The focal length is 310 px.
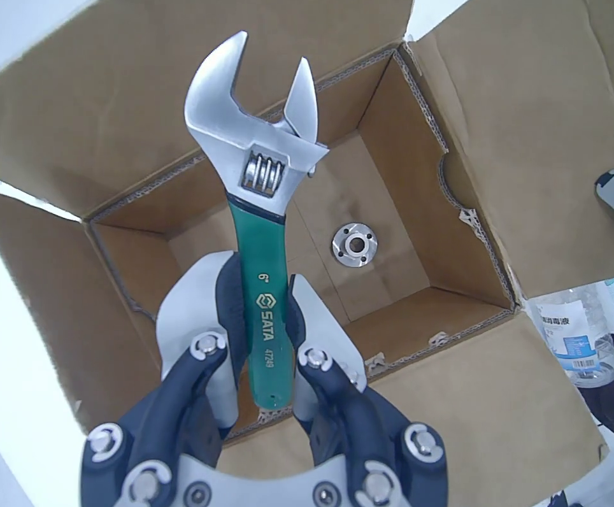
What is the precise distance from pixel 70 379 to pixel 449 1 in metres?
0.582

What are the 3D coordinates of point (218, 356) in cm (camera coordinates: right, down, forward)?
(-2.5, 2.9, 8.2)

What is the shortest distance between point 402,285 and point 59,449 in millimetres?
585

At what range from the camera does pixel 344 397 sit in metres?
0.080

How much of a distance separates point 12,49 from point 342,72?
142.5cm

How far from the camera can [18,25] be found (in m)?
0.959

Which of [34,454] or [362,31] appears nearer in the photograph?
[362,31]

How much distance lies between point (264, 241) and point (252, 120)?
4.2 centimetres

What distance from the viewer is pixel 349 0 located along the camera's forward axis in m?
0.215

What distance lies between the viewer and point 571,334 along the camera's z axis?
40.1 cm

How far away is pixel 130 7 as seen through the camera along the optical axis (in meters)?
0.149

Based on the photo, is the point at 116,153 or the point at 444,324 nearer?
the point at 116,153

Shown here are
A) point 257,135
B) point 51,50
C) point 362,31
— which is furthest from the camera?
point 362,31

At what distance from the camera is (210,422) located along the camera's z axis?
8.0 cm

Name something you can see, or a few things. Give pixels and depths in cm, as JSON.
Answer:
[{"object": "round metal flange", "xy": [355, 245], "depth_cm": 41.3}, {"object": "adjustable wrench", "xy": [251, 153], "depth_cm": 10.2}]

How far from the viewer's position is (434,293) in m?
0.390

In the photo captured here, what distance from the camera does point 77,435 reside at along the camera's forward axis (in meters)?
0.398

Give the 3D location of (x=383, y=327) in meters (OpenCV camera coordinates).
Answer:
(0.085, 0.083, 0.345)
